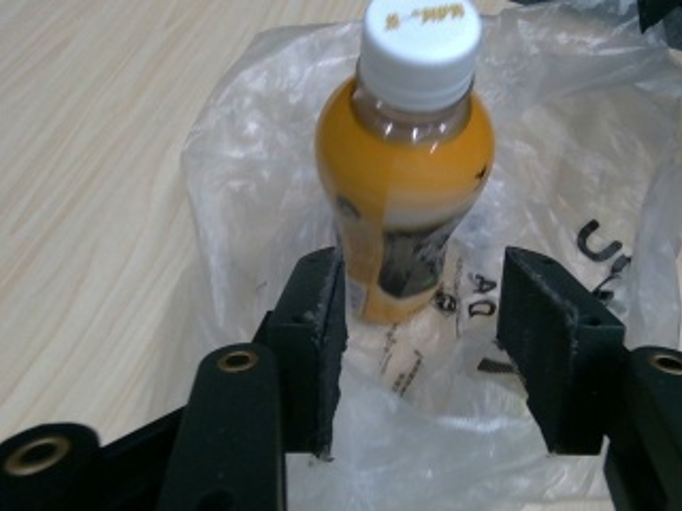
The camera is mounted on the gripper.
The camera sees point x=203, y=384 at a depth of 6 centimeters.
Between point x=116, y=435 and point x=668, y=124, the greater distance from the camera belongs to point x=668, y=124.
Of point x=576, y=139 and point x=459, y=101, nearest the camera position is point x=459, y=101.
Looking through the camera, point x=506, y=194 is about 27 centimeters away.
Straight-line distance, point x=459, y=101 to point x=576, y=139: 22 centimeters.
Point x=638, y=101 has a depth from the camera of 28 centimeters.
